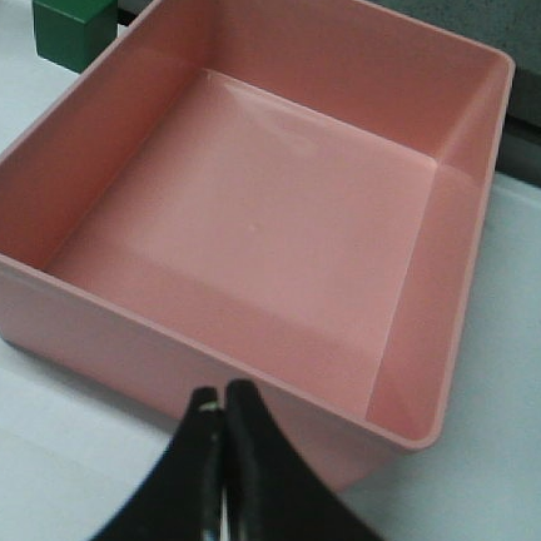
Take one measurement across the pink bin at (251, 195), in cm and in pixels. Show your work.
Physical span ≈ 23.7 cm
Opposite edges: (51, 107), (467, 292)
Apparent span = √((467 - 51)² + (292 - 107)²) = 455 px
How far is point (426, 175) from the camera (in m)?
0.501
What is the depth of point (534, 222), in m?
0.493
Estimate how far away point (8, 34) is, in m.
0.523
